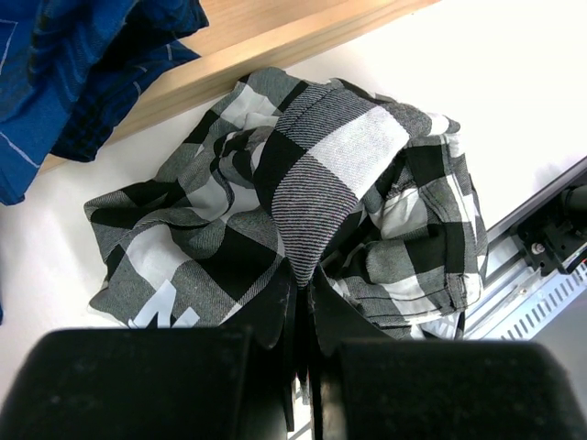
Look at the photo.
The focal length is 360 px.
Q: shirt visible? Answer yes or no.
A: yes
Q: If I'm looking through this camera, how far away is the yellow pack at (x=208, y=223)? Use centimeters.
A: I don't see a yellow pack.
